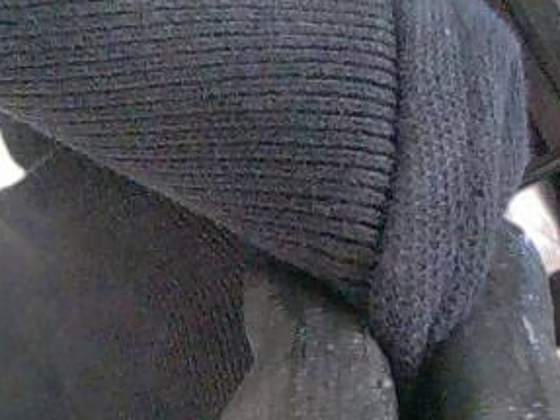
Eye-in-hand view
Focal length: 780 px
> Is the gap between the camera and pixel <162, 391> smaller than 7.6 inches? True or false?
True
> Is it pixel <53, 233> or pixel <102, 40> that's farther from the camera?
pixel <53, 233>
> I want the one farther from the camera, pixel <418, 184> or pixel <182, 364>.
pixel <182, 364>
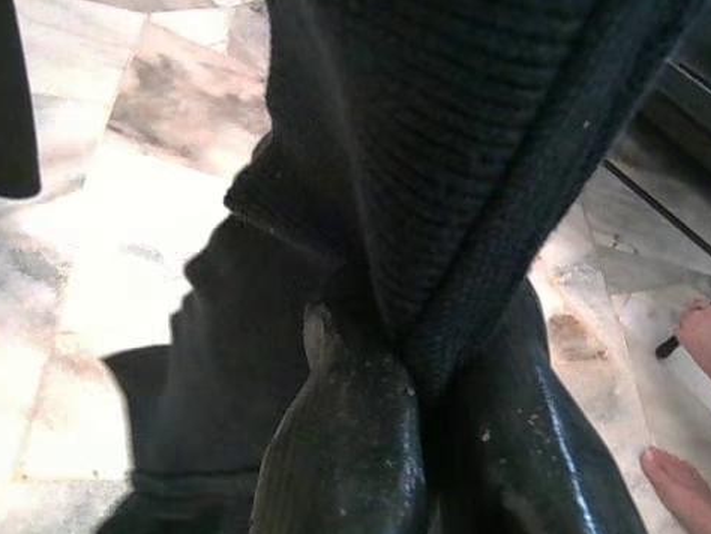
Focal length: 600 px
> Is the gap between the camera and pixel <206, 143> smaller than 29 inches? True or false?
False
> Is it pixel <23, 332> or pixel <153, 168> that's farther from the camera?
pixel <153, 168>
> I want the one farther from the camera, pixel <3, 518> or pixel <618, 264>.
pixel <618, 264>
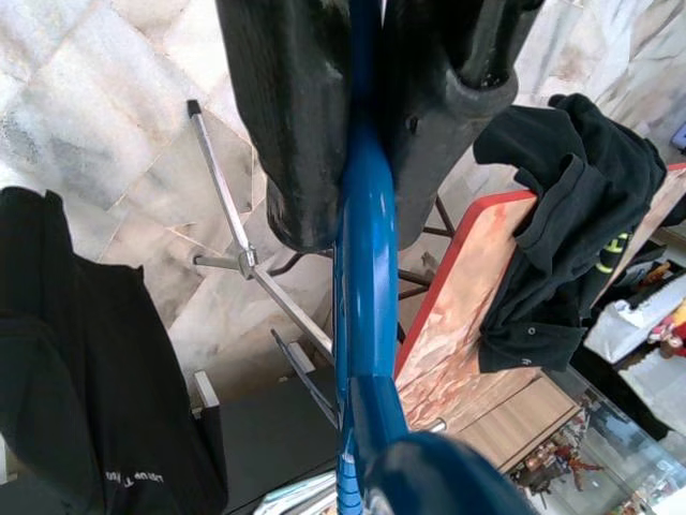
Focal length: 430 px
> Is the gap between the camera and pixel <583, 308> smaller than 62 inches? True or false?
True
> Is it pixel <572, 206> or pixel <90, 111> that's farther from the camera?
pixel <90, 111>
> I want the one farther from the camera, pixel <464, 247> or pixel <553, 133>.
pixel <553, 133>
